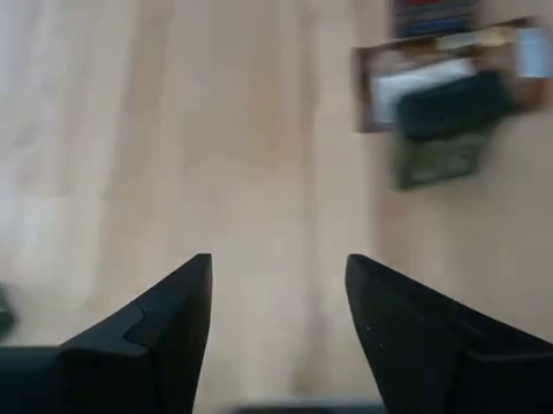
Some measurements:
How far into the scene is the point at (342, 138), counting from the camera?

around 30 centimeters

How far is the point at (45, 334) to the point at (342, 138)?

around 30 centimeters

Which is at a greater distance from the camera, the point at (216, 362) or the point at (383, 385)?

the point at (216, 362)

Estimate the true distance between the point at (358, 353) and the point at (438, 263).

around 8 centimeters

I'd like to know how much farther the point at (45, 334) is than the point at (444, 257) from where the camera is.

around 5 centimeters

Along the viewing direction, how far away is the point at (438, 263)?

around 26 centimeters

the camera and the point at (358, 353) more than 32 centimeters apart?

nope

